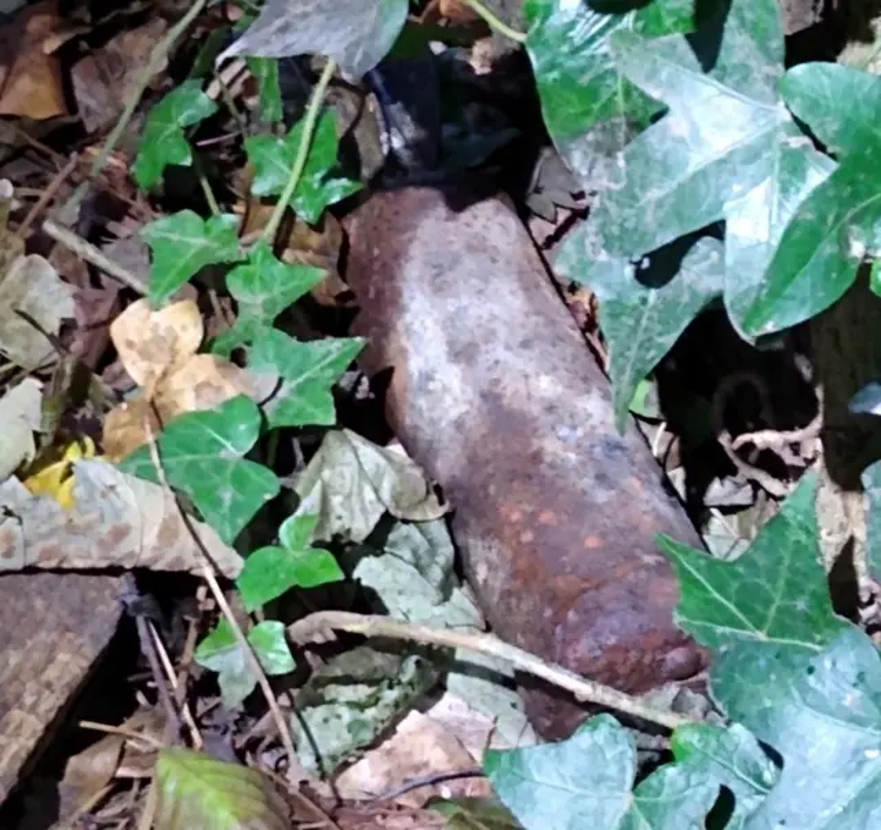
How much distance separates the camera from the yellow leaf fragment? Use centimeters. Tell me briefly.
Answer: 76.8 cm from the camera.
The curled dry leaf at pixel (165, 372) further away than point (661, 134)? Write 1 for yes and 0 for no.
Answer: 1
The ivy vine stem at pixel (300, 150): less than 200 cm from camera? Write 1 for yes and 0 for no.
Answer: 1
